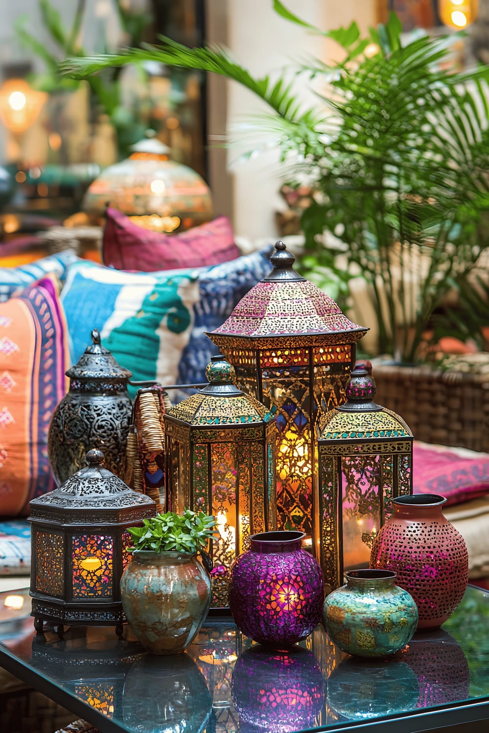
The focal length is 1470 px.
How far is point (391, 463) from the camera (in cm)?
243.1
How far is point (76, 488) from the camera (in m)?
2.39
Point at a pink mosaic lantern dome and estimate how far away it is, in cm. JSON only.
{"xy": [292, 374], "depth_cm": 251.9}
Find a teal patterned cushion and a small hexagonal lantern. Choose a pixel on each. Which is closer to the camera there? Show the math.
Teal patterned cushion: pixel (131, 316), depth ~ 327.5 cm
Small hexagonal lantern: pixel (223, 466), depth ~ 241.6 cm
Depths: 241.6 < 327.5
Answer: small hexagonal lantern
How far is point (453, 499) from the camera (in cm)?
321.8
